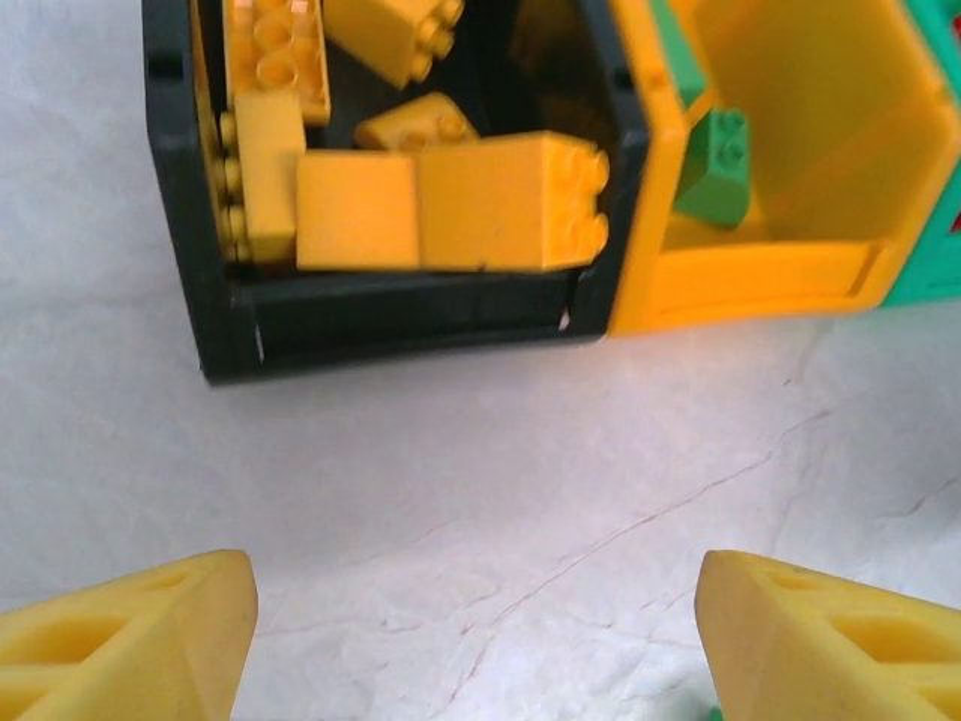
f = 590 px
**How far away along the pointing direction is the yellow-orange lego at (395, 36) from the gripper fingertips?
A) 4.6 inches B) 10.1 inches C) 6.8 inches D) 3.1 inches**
C

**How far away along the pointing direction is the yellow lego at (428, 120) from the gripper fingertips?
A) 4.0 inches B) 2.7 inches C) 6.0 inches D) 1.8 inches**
C

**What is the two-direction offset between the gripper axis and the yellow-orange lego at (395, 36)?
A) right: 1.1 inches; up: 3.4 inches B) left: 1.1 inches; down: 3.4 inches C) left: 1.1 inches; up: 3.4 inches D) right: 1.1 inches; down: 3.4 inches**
C

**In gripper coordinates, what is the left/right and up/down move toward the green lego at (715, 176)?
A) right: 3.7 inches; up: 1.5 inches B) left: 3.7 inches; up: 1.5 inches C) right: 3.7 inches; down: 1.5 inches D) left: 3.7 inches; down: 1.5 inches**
A

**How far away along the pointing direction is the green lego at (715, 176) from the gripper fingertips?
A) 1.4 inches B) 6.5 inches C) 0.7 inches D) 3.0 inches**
B

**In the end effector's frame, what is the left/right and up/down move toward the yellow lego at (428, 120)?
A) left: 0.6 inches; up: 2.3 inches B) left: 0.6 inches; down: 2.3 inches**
A

